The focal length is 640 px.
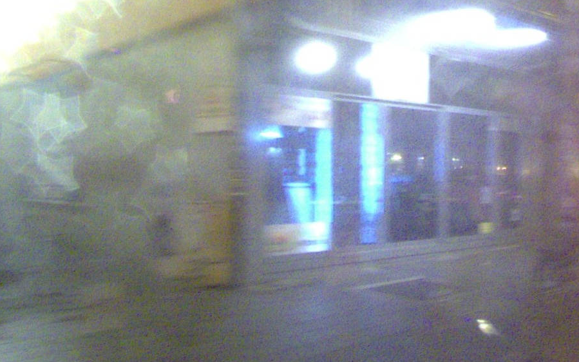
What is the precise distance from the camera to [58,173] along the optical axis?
1297cm

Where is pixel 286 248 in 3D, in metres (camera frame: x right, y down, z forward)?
(-0.04, 0.88, 8.66)

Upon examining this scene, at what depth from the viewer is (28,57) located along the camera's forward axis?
1424 cm

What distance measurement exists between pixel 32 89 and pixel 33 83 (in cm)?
15

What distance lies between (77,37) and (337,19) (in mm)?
9319

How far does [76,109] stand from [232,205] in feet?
17.4

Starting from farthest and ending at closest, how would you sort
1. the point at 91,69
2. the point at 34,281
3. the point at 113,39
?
the point at 91,69, the point at 113,39, the point at 34,281

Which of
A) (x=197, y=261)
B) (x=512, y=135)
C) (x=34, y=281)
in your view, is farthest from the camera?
(x=512, y=135)

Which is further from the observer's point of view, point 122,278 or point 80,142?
point 80,142

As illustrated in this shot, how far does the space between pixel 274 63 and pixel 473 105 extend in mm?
4501

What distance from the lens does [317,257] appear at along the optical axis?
29.5 feet

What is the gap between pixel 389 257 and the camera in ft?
32.8

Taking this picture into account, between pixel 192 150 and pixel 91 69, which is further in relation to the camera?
pixel 91 69

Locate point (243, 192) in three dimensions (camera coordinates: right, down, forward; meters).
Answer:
(-0.60, 0.15, 8.15)

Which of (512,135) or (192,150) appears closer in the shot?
(192,150)

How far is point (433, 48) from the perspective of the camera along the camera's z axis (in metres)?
10.7

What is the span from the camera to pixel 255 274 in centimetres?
831

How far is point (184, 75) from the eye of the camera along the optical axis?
30.3ft

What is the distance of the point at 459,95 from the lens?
36.0 feet

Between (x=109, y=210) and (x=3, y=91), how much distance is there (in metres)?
6.68

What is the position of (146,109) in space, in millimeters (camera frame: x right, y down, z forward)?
(-2277, -1096, 10145)

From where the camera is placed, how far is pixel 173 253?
8.91 m

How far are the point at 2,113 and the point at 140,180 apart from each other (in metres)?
7.57
